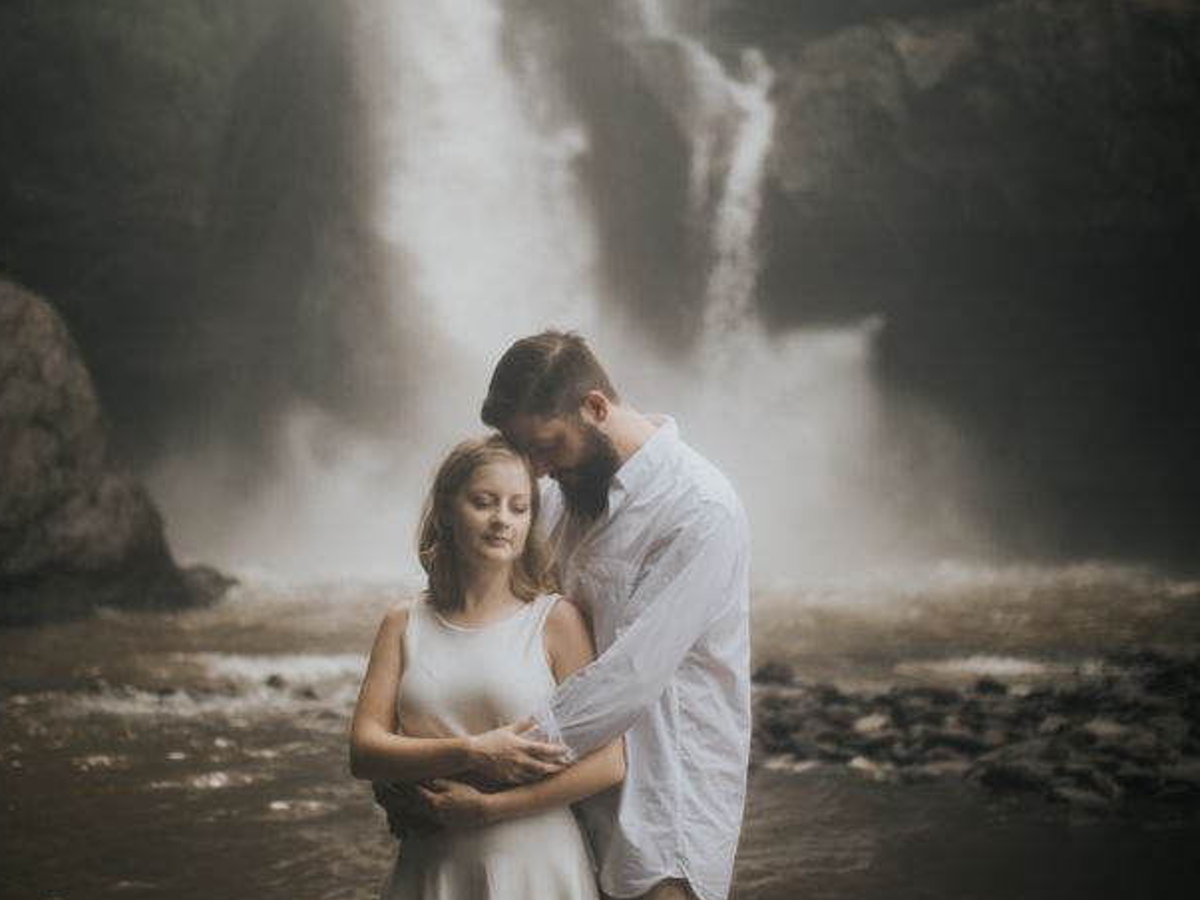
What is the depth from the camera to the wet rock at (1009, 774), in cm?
686.3
